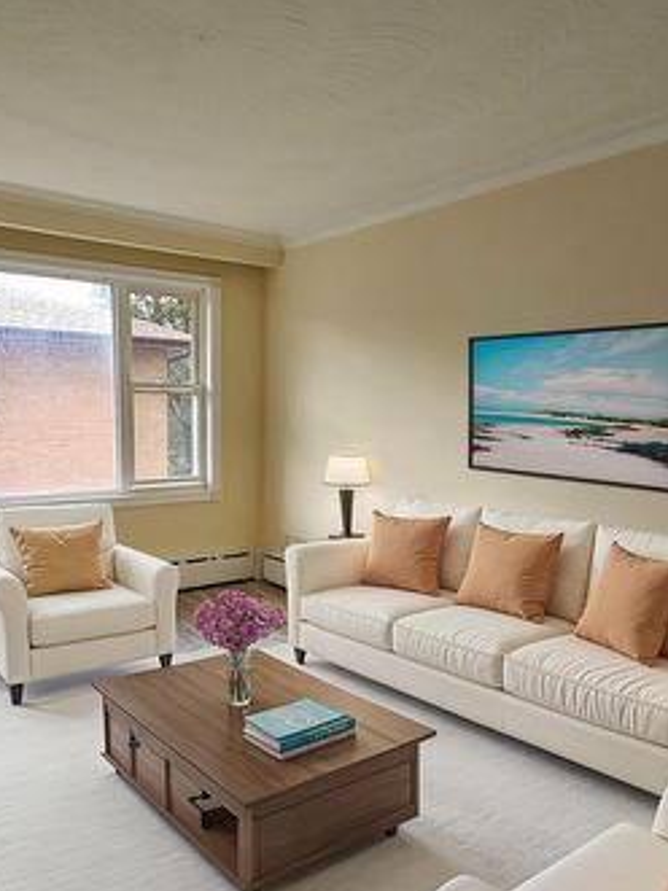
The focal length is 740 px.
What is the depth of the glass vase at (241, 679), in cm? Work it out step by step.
Endpoints: (240, 649), (241, 709)
Physical span: about 21.8 cm
Apparent span = sqrt((241 - 240)^2 + (709 - 649)^2) = 60 px
Distance = focal length * physical span / apparent span = 740 * 21.8 / 60 = 268.9 cm
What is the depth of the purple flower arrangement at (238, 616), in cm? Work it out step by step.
Endpoints: (193, 620), (284, 620)
Physical span: about 32.2 cm
Apparent span = 284 - 193 = 91 px
Distance = focal length * physical span / apparent span = 740 * 32.2 / 91 = 261.8 cm
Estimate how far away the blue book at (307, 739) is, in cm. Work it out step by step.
Endpoints: (245, 735), (353, 735)
Physical span: about 35.2 cm
Apparent span = 353 - 245 = 108 px
Distance = focal length * physical span / apparent span = 740 * 35.2 / 108 = 241.2 cm
